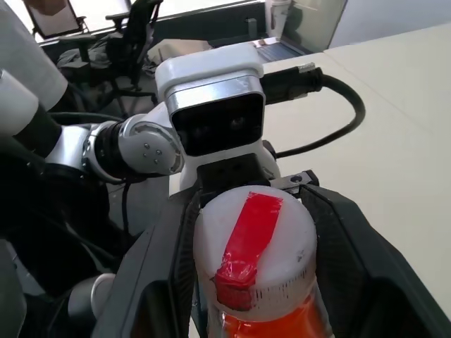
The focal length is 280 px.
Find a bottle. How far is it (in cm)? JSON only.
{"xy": [256, 234], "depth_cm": 7.8}
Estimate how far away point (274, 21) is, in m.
1.100
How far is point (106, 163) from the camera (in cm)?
28.6
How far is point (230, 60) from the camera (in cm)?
11.8
